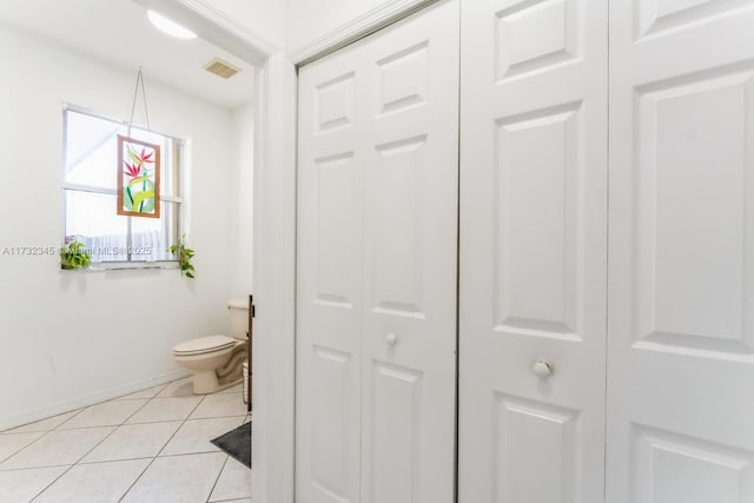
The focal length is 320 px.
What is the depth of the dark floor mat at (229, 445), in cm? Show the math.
Endpoints: (248, 421), (248, 467)
Physical span ≈ 27.7 cm
Span in the image = 467 − 421 = 46 px
Distance = focal length × physical span / span in the image = 320 × 27.7 / 46 = 192.7 cm
